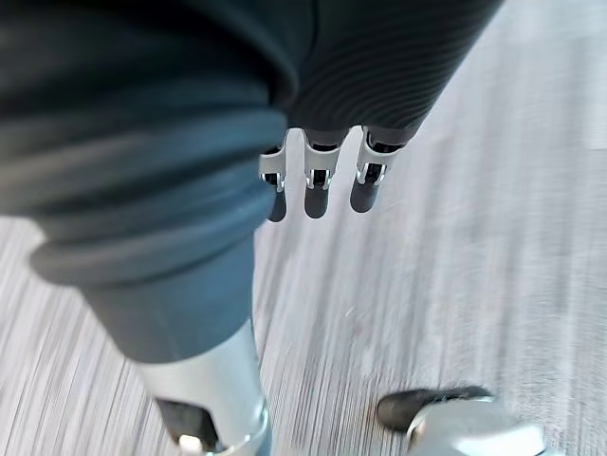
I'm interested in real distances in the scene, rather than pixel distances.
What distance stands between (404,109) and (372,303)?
50.6 cm

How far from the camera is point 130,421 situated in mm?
608

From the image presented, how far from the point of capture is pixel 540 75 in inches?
21.16

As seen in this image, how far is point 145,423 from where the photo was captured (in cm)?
59.4

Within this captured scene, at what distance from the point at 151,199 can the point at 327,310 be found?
55.5 cm

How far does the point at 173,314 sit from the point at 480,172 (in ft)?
2.04

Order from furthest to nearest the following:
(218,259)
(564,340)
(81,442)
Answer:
(81,442), (564,340), (218,259)

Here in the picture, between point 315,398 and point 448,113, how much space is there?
2.037ft

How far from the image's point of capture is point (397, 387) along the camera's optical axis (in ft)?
1.66

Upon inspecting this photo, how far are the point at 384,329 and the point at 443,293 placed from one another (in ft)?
0.40

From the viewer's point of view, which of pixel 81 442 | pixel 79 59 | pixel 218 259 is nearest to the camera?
pixel 79 59

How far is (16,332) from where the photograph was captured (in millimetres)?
834

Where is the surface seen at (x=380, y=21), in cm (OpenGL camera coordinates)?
(1.6, 4.1, -5.4)

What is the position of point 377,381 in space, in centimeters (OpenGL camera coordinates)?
(14.7, -25.4, -51.8)

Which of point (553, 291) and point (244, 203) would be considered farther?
point (553, 291)

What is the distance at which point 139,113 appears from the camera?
0.135 ft

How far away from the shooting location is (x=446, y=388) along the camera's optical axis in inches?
19.04

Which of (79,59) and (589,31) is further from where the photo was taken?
(589,31)

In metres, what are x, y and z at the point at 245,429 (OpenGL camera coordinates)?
(-0.015, -0.057, -0.086)

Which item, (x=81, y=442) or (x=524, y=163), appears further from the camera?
(x=81, y=442)

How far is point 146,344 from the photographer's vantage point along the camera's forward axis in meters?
0.06

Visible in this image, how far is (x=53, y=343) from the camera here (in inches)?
29.66

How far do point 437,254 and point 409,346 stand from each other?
17.5 centimetres
